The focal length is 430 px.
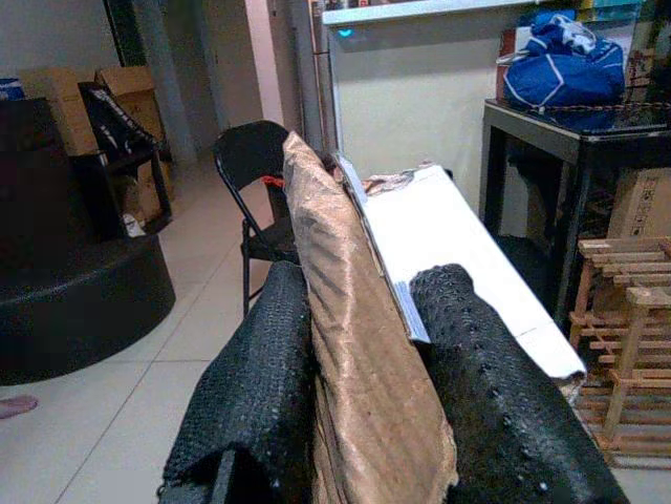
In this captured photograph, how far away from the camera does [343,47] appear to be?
138.9cm

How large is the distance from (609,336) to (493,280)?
0.984m

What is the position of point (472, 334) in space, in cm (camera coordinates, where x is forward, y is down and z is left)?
(6.6, 1.4, -2.1)

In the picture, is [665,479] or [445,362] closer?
[445,362]

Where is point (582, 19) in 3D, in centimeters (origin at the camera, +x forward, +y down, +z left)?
(117.3, -63.7, -69.1)

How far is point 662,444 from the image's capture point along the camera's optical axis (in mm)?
894

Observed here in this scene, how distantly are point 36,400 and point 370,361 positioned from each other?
58.38 inches

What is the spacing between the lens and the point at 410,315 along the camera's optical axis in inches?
2.97

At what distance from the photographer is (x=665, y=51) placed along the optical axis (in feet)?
4.057

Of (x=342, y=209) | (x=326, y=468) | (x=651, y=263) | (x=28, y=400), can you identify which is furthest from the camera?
(x=28, y=400)

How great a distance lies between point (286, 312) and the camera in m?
0.070

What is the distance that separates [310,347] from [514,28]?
1.526 metres

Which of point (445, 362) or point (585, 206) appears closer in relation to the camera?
point (445, 362)

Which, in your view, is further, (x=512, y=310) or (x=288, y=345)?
(x=512, y=310)

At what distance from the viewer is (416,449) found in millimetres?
62

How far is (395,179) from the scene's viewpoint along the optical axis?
0.537 ft

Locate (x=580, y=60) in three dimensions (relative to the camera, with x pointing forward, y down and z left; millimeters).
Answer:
(1076, -480, -629)

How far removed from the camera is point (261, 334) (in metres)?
0.065

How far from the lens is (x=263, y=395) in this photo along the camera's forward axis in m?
0.057

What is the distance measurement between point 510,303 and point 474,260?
0.020 metres

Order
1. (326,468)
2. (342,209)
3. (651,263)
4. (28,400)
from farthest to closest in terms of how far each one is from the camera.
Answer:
(28,400) > (651,263) > (342,209) > (326,468)
